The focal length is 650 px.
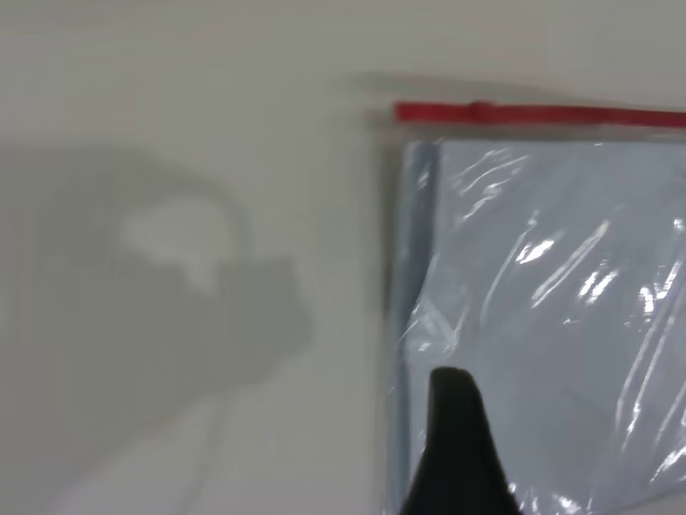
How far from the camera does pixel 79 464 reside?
0.286 meters

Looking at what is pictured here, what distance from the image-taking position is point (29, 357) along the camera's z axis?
0.279 meters

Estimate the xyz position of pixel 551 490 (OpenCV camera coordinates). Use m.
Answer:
(0.114, 0.128, 0.376)

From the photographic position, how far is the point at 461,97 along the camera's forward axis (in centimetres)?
35.1

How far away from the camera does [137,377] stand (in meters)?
0.294

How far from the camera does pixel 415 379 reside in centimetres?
34.3

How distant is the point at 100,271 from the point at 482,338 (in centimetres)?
19.7

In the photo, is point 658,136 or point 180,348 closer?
point 180,348

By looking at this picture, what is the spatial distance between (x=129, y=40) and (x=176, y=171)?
0.060 meters

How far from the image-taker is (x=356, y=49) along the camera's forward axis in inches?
13.02

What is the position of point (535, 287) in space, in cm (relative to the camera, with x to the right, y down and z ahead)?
(10.3, 1.2, 36.7)

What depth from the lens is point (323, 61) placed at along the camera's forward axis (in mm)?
325

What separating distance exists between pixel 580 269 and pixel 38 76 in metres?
0.293

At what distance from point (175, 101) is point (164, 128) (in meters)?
0.013

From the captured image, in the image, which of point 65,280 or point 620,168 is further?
point 620,168

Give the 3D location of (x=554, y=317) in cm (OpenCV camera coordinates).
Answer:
(11.6, 2.9, 37.3)

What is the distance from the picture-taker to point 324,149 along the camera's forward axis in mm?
325

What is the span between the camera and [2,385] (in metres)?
0.275

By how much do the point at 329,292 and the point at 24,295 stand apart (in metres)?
0.136

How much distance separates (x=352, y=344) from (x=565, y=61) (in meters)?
0.203

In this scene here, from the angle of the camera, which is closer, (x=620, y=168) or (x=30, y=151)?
(x=30, y=151)
